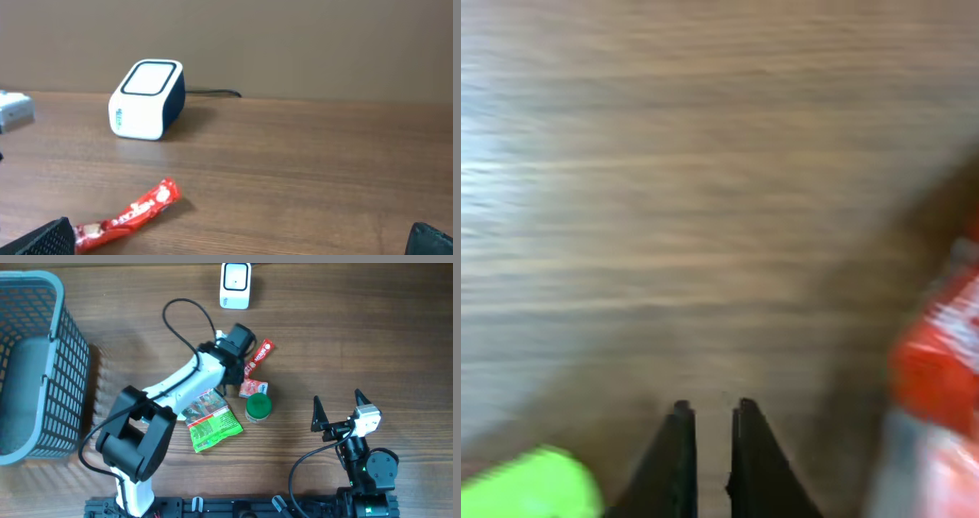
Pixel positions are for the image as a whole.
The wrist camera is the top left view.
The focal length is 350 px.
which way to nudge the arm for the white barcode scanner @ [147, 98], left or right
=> left
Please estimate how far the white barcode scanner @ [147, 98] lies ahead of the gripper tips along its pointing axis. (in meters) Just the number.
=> 0.390
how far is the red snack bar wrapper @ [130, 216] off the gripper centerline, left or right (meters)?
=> left 0.115
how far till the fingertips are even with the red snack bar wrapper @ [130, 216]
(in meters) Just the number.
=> 0.205
